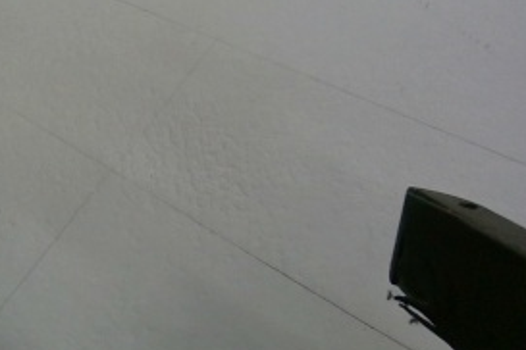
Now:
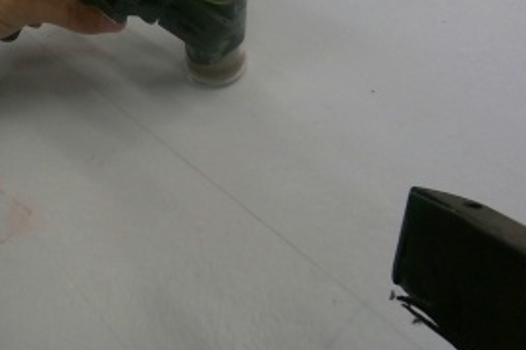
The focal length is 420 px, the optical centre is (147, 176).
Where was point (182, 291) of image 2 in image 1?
[66, 68]
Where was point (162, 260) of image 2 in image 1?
[47, 51]
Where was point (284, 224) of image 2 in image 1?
[147, 2]
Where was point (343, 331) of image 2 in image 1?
[201, 62]
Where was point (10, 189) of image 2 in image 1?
out of view
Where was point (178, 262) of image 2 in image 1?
[61, 50]
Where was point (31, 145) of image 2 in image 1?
out of view
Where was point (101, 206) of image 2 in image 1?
out of view
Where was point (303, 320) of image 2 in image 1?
[168, 63]
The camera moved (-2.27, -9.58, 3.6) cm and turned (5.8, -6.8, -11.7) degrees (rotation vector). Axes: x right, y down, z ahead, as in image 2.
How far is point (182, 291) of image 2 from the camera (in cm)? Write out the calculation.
In image 1: (66, 68)
Lens distortion: small
Without the rotation = (66, 68) rotated by (-5.8, 6.8, 11.7) degrees = (136, 105)
Shift in y = 105 - 291 = -186 px
Pixels from centre = 105 - 176 = -71 px
Depth = (focal length * move down - pixels from centre * move ahead) / shift = (420 * (-9.58) - (-71) * 3.6) / (-186) = (-4023.6 - (-255.6)) / (-186) = -3768 / (-186) = 20.3 cm
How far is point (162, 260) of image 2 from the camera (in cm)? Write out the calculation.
In image 1: (47, 51)
Lens distortion: small
Without the rotation = (47, 51) rotated by (-5.8, 6.8, 11.7) degrees = (122, 86)
Shift in y = 86 - 260 = -174 px
Pixels from centre = 86 - 176 = -90 px
Depth = (focal length * move down - pixels from centre * move ahead) / shift = (420 * (-9.58) - (-90) * 3.6) / (-174) = (-4023.6 - (-324)) / (-174) = -3699.6 / (-174) = 21.3 cm
